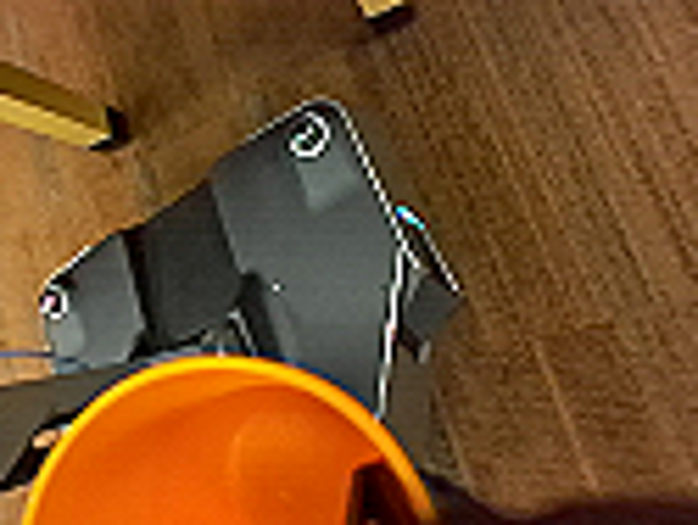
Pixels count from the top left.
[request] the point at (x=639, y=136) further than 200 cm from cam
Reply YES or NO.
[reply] NO
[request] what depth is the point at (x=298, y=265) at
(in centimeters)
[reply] 64.9 cm
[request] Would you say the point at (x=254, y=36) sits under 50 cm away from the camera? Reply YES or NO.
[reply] NO
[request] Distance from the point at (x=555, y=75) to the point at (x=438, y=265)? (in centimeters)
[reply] 40.5 cm
